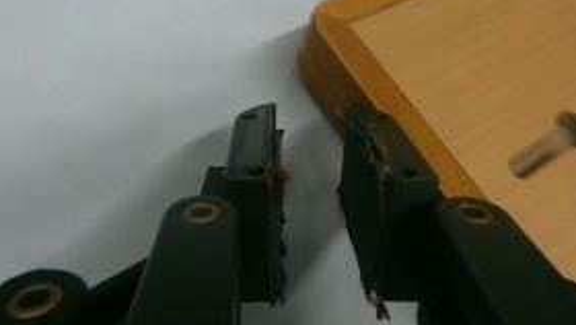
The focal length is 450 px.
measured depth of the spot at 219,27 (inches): 5.3
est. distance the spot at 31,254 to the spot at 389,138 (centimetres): 8.7
